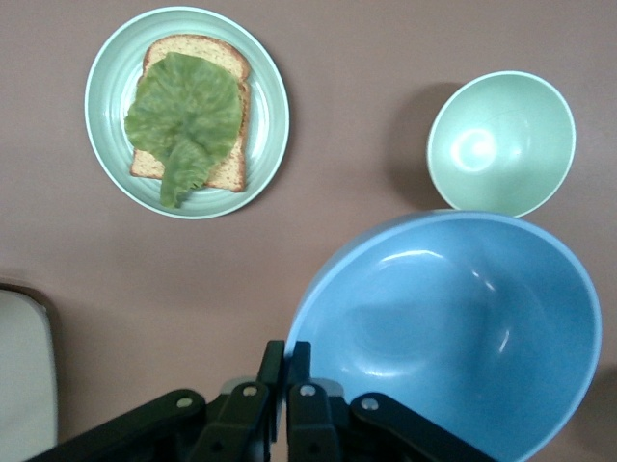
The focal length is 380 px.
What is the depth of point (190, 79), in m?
0.349
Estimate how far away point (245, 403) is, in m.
0.110
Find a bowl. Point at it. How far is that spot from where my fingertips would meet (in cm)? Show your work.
Where the fingertips would meet: at (288, 376), depth ~ 16.4 cm
Bowl: at (502, 139), depth ~ 37.8 cm
Ahead = object depth - fingertip depth = 37.8 - 16.4 = 21.4 cm
Right of the fingertips ~ 20.5 cm
Down from the fingertips ~ -16.0 cm
Straight-line distance = sqrt(ahead**2 + right**2 + down**2) = sqrt(21.4**2 + 20.5**2 + (-16.0)**2) = 33.7 cm
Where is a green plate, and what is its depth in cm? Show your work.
Location: (114, 74)
Opposite edges: (85, 113), (288, 113)
Size in the image = 288 - 85 = 203 px
True size ~ 19.9 cm
Distance = focal length * true size / size in the image = 380 * 19.9 / 203 = 37.3 cm
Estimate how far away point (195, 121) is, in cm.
35.5
